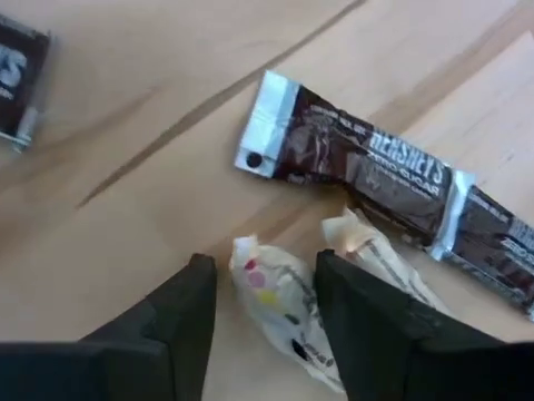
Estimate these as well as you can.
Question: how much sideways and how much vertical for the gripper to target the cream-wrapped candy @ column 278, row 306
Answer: Right: 0.1 in and down: 0.3 in

